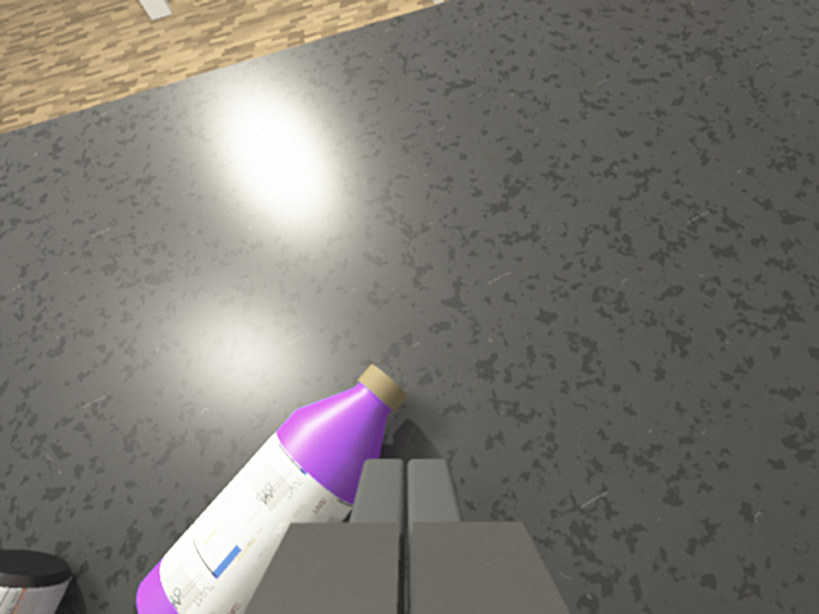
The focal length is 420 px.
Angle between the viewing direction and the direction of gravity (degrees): 24 degrees
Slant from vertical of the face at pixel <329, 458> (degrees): 70 degrees
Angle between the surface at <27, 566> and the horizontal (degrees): 90 degrees
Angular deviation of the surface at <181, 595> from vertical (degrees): 88 degrees
